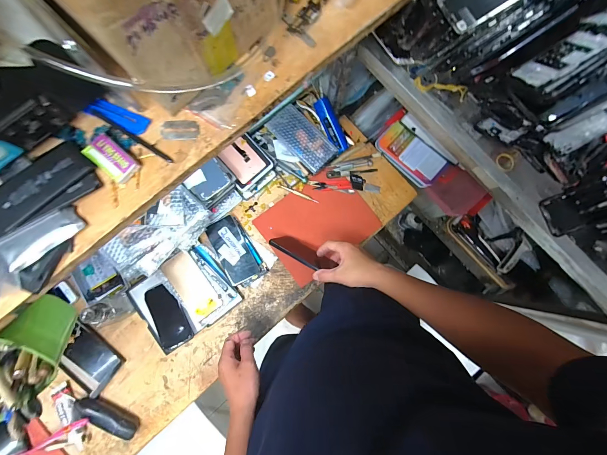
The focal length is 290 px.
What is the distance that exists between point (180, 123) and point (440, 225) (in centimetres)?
80.7

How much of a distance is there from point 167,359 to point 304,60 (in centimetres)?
67.2

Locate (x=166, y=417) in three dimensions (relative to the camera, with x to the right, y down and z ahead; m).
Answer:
(-0.307, 0.427, 0.642)

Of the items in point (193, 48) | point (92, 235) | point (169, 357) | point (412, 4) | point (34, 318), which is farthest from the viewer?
point (169, 357)

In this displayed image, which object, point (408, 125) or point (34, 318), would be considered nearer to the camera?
point (34, 318)

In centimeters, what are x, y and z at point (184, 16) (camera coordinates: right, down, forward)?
(-9.8, -17.4, 23.7)

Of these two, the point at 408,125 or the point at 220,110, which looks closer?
the point at 220,110

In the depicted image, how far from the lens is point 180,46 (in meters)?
0.257

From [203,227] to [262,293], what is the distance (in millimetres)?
207

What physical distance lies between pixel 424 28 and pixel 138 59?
449mm

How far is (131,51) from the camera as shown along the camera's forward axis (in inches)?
8.94

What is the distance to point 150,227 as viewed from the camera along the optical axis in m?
0.548

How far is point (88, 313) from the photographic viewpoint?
0.555 m

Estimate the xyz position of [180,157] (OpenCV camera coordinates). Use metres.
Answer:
(-0.136, -0.077, 0.317)

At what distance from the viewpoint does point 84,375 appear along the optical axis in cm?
64.5

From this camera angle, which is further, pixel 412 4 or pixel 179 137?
pixel 412 4

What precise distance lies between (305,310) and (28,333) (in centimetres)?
111.8

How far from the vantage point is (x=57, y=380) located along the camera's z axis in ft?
2.066

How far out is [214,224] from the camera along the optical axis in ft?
2.266

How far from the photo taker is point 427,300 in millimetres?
432

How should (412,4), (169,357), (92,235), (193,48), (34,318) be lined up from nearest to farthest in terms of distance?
1. (193,48)
2. (92,235)
3. (34,318)
4. (412,4)
5. (169,357)

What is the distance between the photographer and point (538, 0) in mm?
452

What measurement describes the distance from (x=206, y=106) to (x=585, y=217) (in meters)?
0.599
